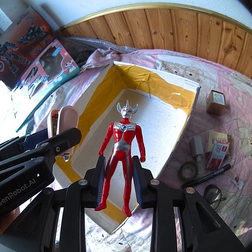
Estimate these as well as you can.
The tape roll at pixel (188, 170) is how far from the camera?
~240 mm

I'd like the distance from the camera to the charger plug at pixel (197, 147).
~234 mm

Kindly provide the distance between the spot at (85, 186) and the black marker at pixel (207, 176).
~269 mm

Tell me the distance from the viewpoint to the red-and-white carton at pixel (217, 155).
~204 mm

For this photo, is the spot at (145, 178) or the black marker at pixel (207, 176) closer to the camera?
the spot at (145, 178)

what is distance of the spot at (85, 186) to the camera
~71 mm

What depth does the camera see the small brown box at pixel (216, 102) at?
~241 mm

